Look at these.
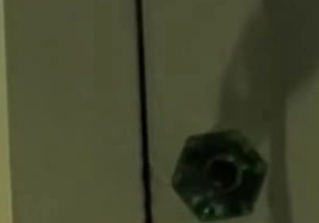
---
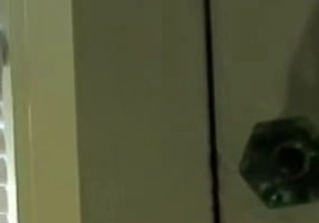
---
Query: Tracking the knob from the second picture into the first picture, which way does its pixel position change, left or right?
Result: left
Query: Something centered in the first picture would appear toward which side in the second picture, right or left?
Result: right
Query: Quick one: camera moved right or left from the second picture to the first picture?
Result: right
